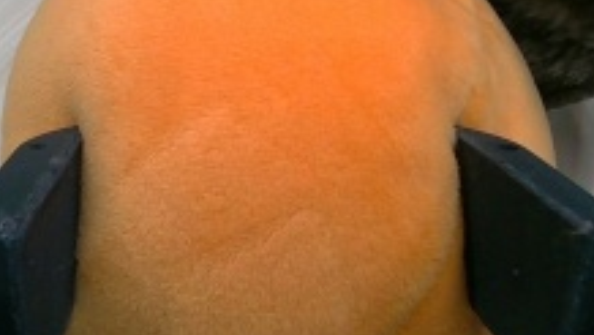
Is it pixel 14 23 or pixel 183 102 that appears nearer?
pixel 183 102

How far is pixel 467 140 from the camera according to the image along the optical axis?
3.62 inches

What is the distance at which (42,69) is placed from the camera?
0.088 metres

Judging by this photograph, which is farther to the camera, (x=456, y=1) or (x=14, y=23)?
(x=14, y=23)

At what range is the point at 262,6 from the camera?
0.273 ft

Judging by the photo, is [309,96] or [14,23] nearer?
[309,96]

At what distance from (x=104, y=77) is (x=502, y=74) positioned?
6.5 centimetres

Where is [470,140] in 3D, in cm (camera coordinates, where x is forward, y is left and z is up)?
(9.2, -2.5, 0.4)

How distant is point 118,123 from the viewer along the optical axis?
8.0 centimetres

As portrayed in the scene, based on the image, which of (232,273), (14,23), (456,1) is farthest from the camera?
(14,23)

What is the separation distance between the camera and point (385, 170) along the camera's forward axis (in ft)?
0.274

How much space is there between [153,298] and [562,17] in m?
0.114

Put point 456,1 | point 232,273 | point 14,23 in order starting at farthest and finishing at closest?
point 14,23, point 456,1, point 232,273

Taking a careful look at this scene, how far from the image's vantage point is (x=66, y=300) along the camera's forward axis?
7.8 centimetres

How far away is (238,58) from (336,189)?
0.073 feet

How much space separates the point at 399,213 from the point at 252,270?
0.022 m

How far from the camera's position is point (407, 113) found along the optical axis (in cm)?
8.5

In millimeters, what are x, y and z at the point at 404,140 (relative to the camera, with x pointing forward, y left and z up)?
(85, -14, 4)

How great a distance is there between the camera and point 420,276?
85 millimetres

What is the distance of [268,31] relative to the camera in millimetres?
82

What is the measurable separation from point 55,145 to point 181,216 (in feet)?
0.069

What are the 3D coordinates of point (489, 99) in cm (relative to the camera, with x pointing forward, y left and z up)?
(9.9, -3.0, 1.1)
